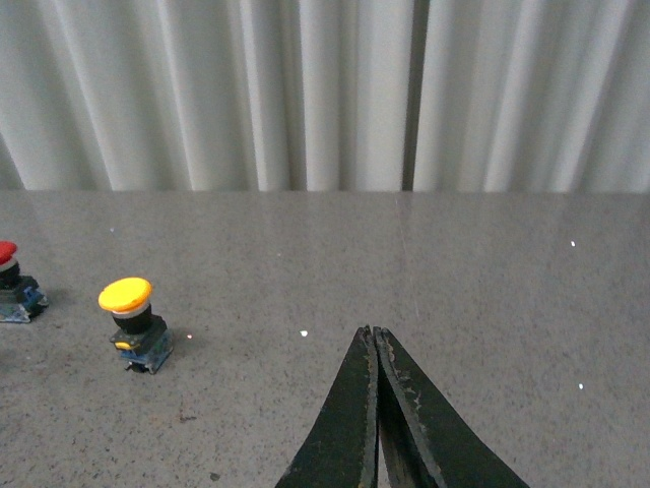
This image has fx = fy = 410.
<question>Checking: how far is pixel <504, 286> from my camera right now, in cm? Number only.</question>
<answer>44.4</answer>
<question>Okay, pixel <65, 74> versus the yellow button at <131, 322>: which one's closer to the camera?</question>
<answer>yellow button at <131, 322></answer>
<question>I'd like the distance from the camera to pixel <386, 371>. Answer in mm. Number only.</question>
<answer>80</answer>
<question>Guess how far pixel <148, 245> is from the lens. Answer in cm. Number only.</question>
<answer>53.1</answer>
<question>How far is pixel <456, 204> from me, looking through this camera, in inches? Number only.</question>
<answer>24.7</answer>
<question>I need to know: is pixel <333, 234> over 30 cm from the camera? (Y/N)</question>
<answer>Y.</answer>
